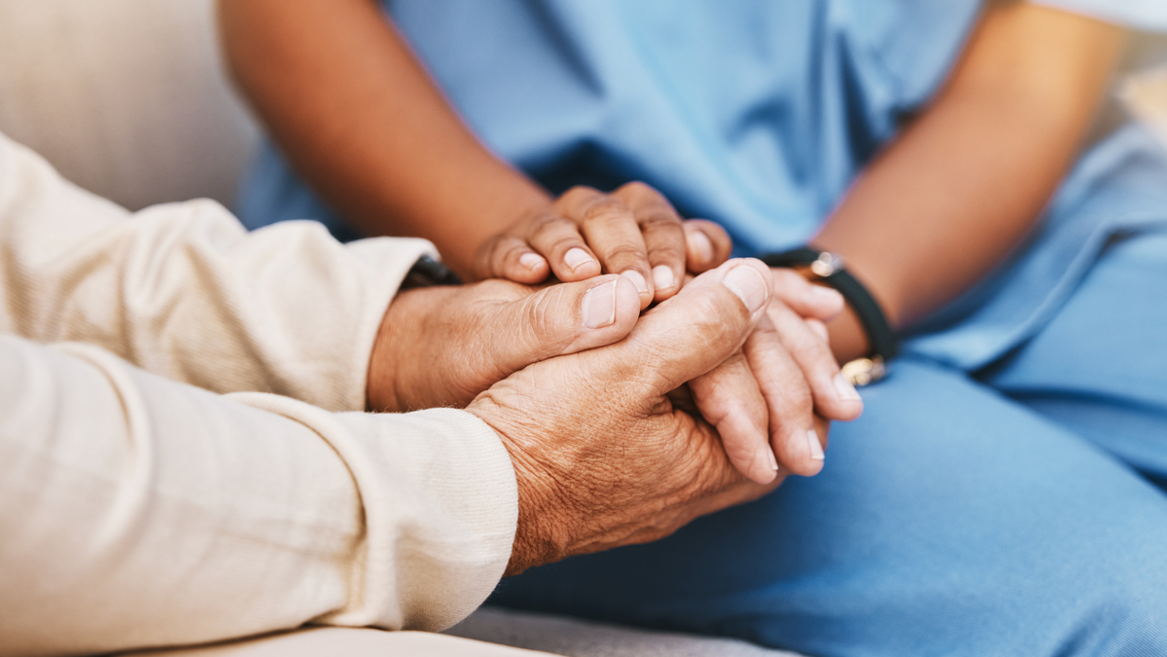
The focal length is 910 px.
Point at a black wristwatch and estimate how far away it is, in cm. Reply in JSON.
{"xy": [858, 302], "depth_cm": 37.2}
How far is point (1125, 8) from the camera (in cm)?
44.1
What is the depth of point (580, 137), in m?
0.400
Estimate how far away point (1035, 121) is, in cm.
44.3
